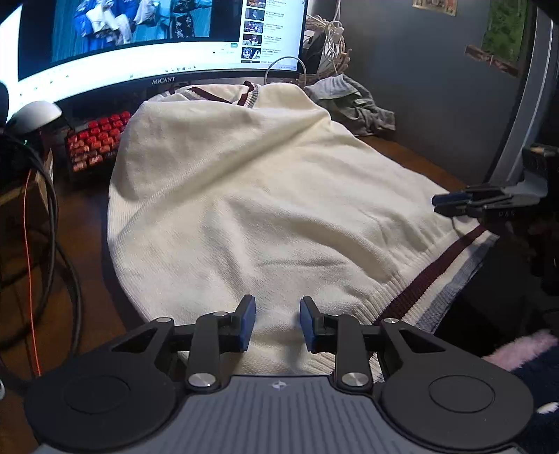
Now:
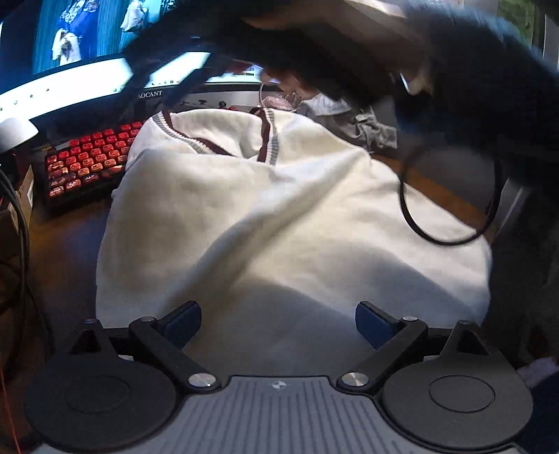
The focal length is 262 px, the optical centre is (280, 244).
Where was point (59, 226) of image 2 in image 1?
[82, 197]
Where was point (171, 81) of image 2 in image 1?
[183, 68]
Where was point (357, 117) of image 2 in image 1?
[356, 101]
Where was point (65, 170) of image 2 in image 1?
[87, 148]
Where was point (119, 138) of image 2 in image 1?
hidden
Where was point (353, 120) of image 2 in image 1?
[352, 104]
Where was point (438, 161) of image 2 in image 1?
[434, 142]
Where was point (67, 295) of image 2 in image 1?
[95, 252]
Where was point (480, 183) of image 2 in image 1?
[474, 163]
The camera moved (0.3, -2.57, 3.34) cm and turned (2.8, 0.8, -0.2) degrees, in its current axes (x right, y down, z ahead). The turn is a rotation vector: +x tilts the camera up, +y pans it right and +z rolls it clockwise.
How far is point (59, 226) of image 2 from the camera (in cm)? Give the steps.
Match in image 1: (82, 197)
Lens distortion: too large to triangulate
Depth ≈ 21.0 cm
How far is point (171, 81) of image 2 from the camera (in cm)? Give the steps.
Match in image 1: (183, 68)
Lens distortion: too large to triangulate
Depth ≈ 32.9 cm
